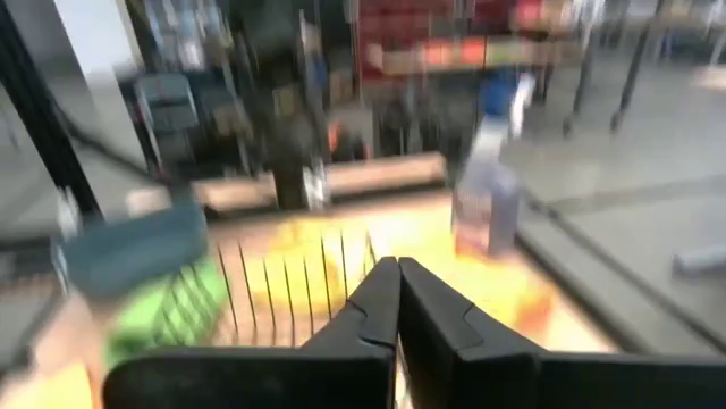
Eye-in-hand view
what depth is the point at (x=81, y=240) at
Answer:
About 576 mm
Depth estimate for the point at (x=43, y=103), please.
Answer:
About 540 mm
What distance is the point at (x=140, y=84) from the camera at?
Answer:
About 2152 mm
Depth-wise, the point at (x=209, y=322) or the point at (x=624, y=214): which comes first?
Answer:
The point at (x=209, y=322)
